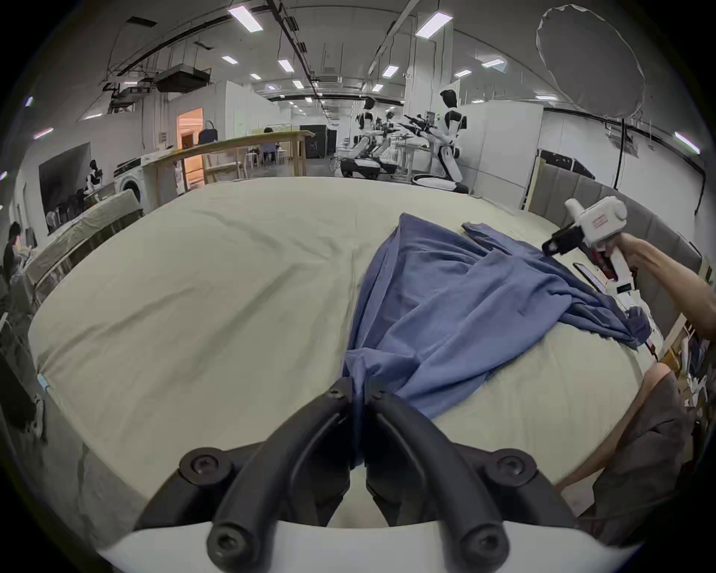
[INFO] depth to pixel (207, 323): 0.180 meters
[INFO] lens-to-pixel (416, 133) distance: 2.178 meters
[INFO] range to pixel (186, 356): 0.146 meters
[INFO] spatial distance pixel (209, 139) to pixel (315, 200): 2.205 meters
[INFO] pixel (315, 200) z distance from camera: 0.561 meters
[INFO] pixel (220, 155) behind pixel (209, 139) (depth): 3.093 meters
